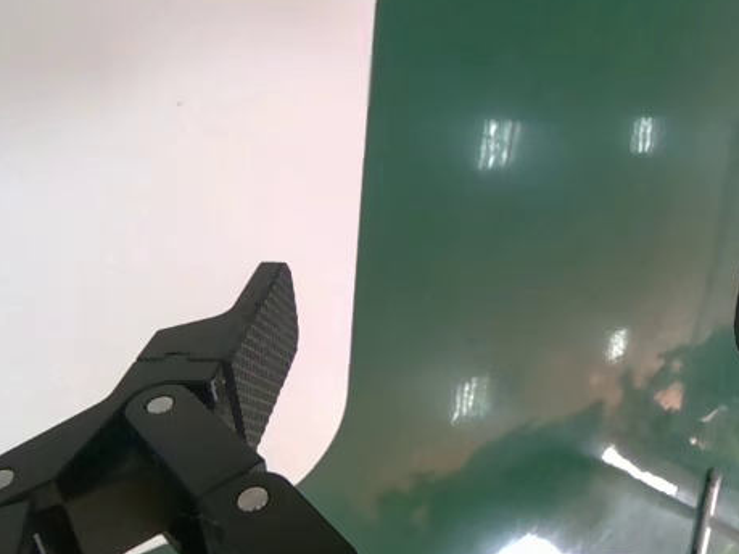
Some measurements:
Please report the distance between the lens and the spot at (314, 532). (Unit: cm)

The camera is 8.0 centimeters from the spot at (314, 532).

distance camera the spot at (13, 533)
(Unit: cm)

About 8.6 centimeters.

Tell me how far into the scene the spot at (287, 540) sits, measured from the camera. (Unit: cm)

That's 7.9 centimeters.

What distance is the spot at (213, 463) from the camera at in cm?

Looks like 9.2 centimeters.

